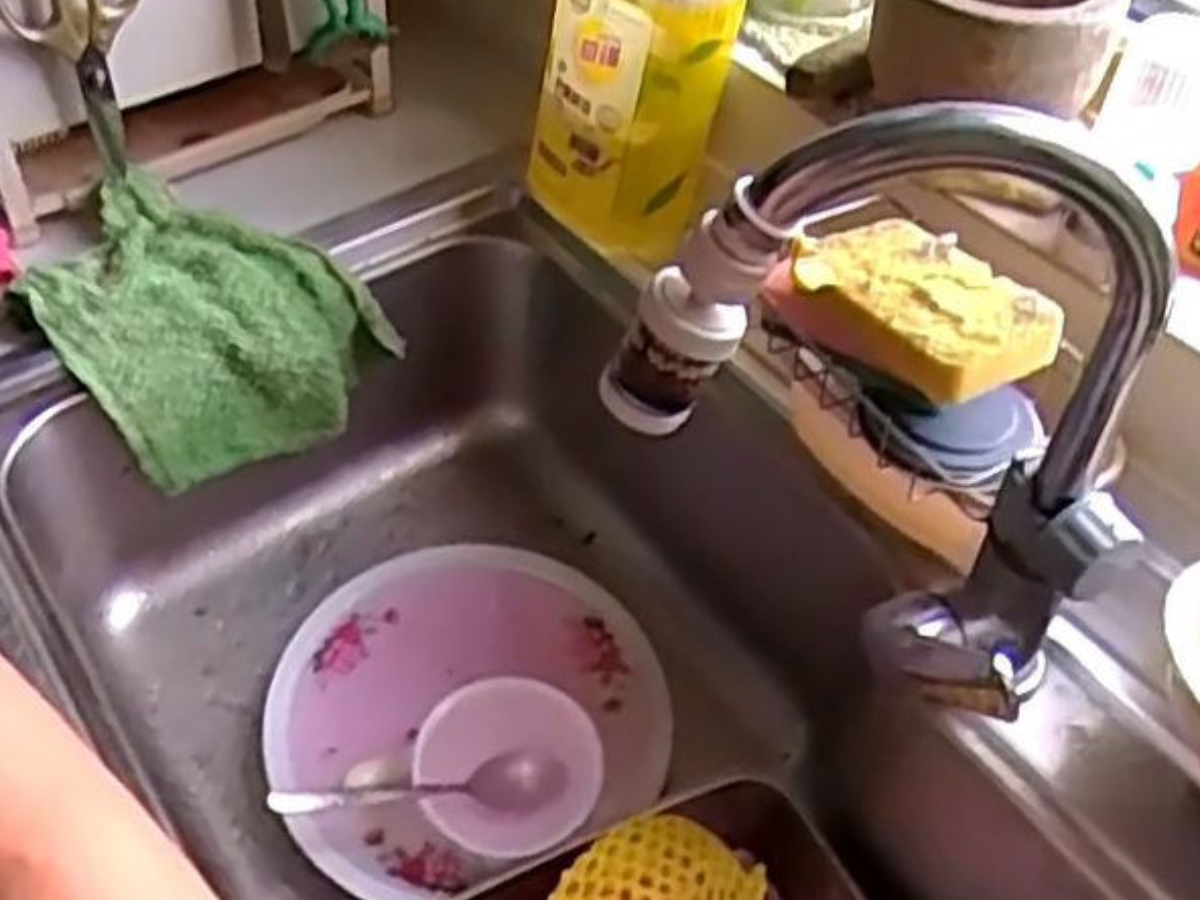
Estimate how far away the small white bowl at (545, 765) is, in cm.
72.8
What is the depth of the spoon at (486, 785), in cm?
70.5
